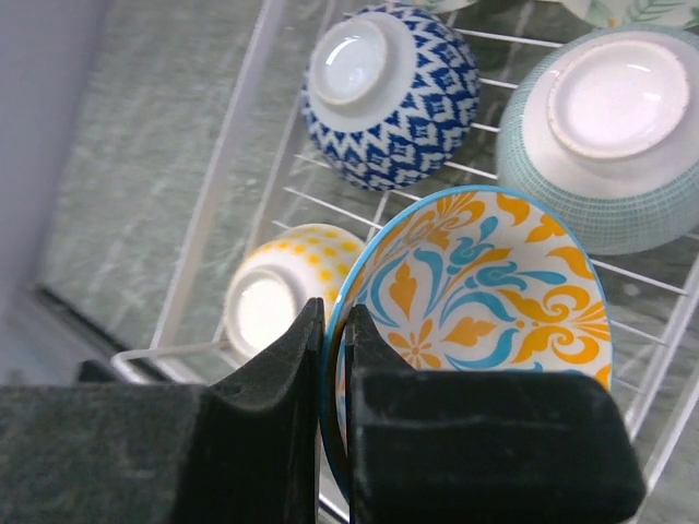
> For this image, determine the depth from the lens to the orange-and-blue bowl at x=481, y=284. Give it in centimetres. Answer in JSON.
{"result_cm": 18.1}
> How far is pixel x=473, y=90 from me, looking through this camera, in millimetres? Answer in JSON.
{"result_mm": 248}
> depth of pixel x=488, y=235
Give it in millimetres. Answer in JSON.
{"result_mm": 166}
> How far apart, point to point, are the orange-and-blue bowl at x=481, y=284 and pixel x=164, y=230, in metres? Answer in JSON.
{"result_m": 0.367}
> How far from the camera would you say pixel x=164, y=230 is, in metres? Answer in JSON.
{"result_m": 0.444}
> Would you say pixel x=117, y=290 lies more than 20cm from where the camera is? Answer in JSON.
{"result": true}
